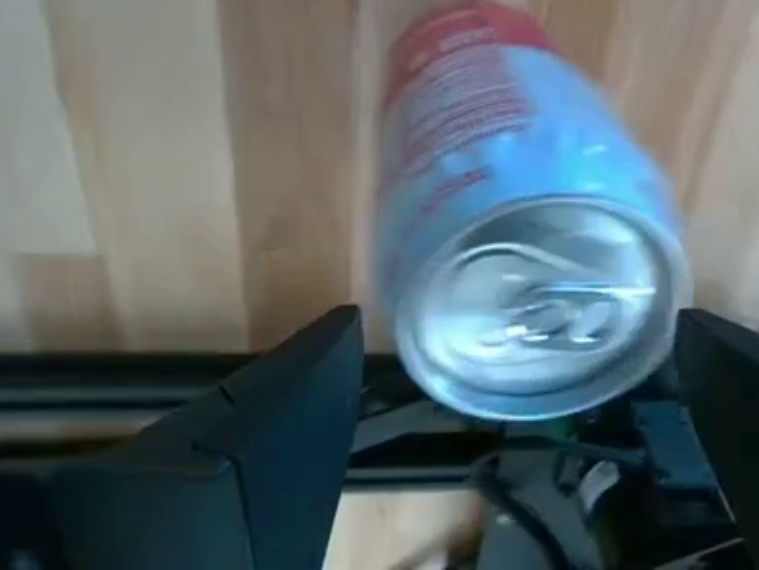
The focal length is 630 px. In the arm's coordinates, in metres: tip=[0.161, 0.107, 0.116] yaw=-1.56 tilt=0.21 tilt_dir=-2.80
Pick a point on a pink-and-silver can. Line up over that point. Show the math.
Pink-and-silver can: pixel (522, 215)
Going straight down, the gripper lands at: (524, 284)
Gap right in the picture ≈ -0.001 m
Gap up in the picture ≈ 0.016 m
Picture right, in the arm's axes = (cos(yaw), sin(yaw)) = (cos(-1.56), sin(-1.56)) = (0.011, -1.000)
Picture up, in the arm's axes = (-sin(yaw), cos(yaw)) = (1.000, 0.011)
Move = gap right × picture right + gap up × picture up = -0.001 × (0.011, -1.000) + 0.016 × (1.000, 0.011) = (0.016, 0.001) m
New position = tip + move = (0.161, 0.107) + (0.016, 0.001) = (0.177, 0.108) m
Length of the move = √(0.016² + 0.001²) = 0.016 m
Lined up before moving (within 0.02 m)? 0.016 < 0.02, so yes
